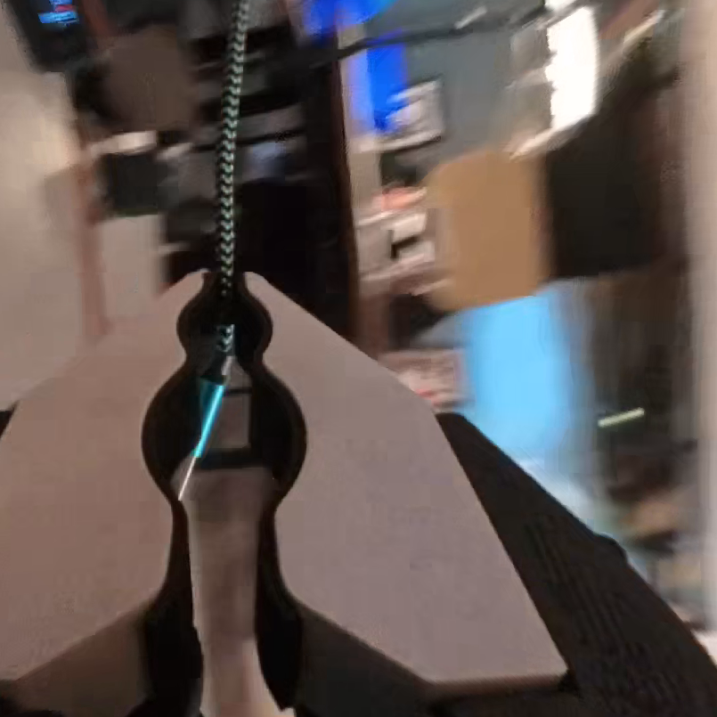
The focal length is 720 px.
depth order point [655, 380] vs point [122, 207] - farther ... point [655, 380]
foreground pick, point [106, 128] vs point [85, 617] ... point [85, 617]
camera-to-point [702, 220] distance ... 387 cm
